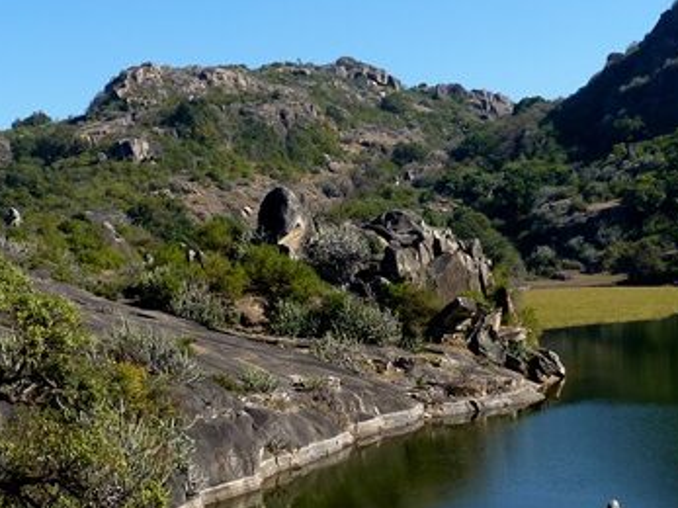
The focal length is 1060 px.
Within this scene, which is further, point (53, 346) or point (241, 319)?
point (241, 319)

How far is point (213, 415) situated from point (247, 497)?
3.83 meters

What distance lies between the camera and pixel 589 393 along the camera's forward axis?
64.3 metres

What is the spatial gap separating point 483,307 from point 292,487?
1291 inches

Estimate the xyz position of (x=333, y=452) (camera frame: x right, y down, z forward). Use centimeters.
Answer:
(-25, 908, 4812)

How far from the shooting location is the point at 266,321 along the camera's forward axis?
228 feet

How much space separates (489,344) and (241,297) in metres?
17.0

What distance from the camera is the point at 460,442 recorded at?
5107 centimetres

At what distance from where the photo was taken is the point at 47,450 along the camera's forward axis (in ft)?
90.5

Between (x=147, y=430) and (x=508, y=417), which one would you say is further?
(x=508, y=417)

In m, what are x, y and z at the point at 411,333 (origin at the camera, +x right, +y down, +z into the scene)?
(4.73, 5.16, 68.37)

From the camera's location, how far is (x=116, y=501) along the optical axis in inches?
1114

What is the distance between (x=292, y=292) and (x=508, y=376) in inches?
620

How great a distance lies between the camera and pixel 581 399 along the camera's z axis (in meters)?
62.4

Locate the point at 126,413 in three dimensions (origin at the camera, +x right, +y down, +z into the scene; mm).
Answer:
(-7427, 5600, 37354)

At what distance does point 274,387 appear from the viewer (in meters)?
49.0

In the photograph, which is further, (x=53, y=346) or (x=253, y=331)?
(x=253, y=331)

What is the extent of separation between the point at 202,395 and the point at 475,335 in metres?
30.2

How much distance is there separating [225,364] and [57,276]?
72.2 feet

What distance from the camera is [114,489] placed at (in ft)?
92.7

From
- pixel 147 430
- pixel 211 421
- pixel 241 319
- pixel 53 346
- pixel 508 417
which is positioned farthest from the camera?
pixel 241 319

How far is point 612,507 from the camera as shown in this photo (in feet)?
105

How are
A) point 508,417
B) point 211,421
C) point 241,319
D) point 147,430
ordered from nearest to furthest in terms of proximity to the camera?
point 147,430, point 211,421, point 508,417, point 241,319
